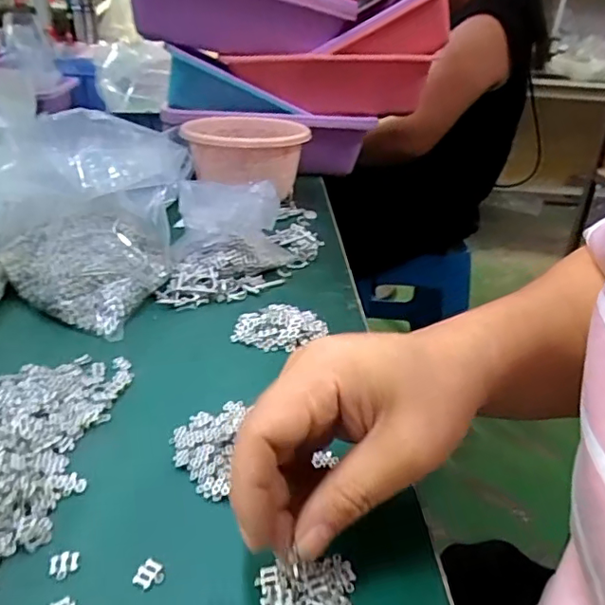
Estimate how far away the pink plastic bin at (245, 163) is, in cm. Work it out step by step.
Edges: (178, 133), (299, 163)
Physical span ≈ 15.0 cm
Span in pixels = √((299 − 178)² + (163 − 133)²) = 125 px
Focal length ≈ 540 px
Distance = focal length × physical span / span in pixels = 540 × 15.0 / 125 = 64.8 cm
